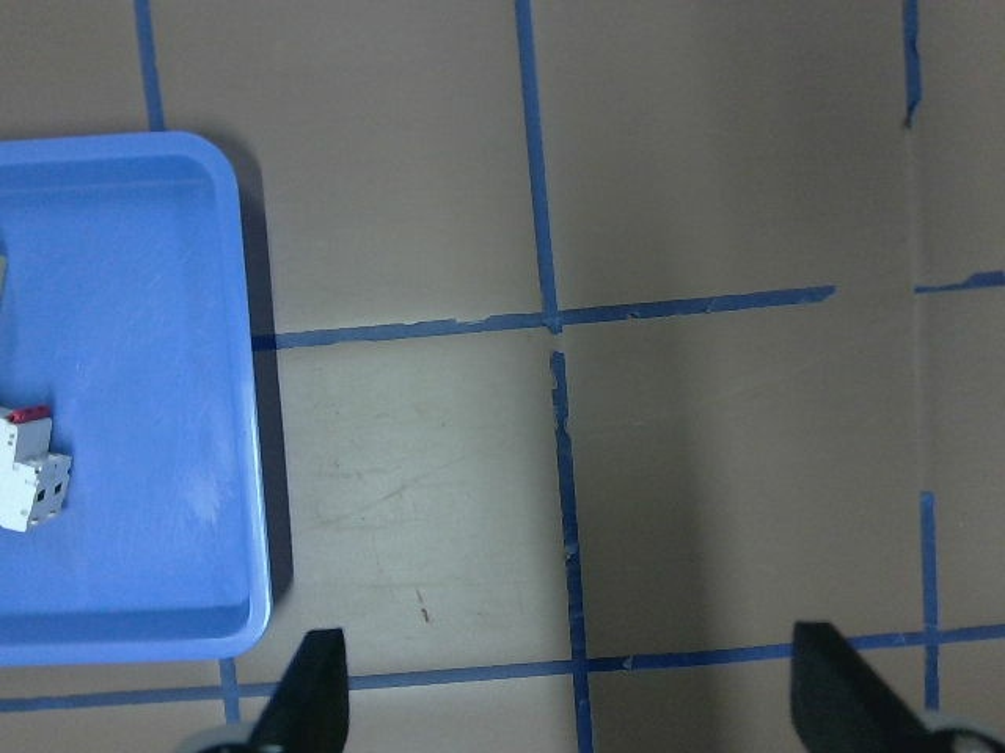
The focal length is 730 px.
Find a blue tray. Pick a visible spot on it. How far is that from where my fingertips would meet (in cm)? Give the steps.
Where the fingertips would meet: pixel (563, 639), depth: about 16.0 cm
Blue tray: pixel (123, 306), depth: about 47.0 cm
Ahead = object depth - fingertip depth = 47.0 - 16.0 = 31.0 cm
Right of the fingertips: about -26.2 cm
Down from the fingertips: about -10.3 cm
Straight-line distance = sqrt(ahead^2 + right^2 + down^2) = sqrt(31.0^2 + (-26.2)^2 + (-10.3)^2) = 41.9 cm
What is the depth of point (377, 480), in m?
0.484
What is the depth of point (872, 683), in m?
0.119
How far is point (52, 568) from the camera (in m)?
0.491
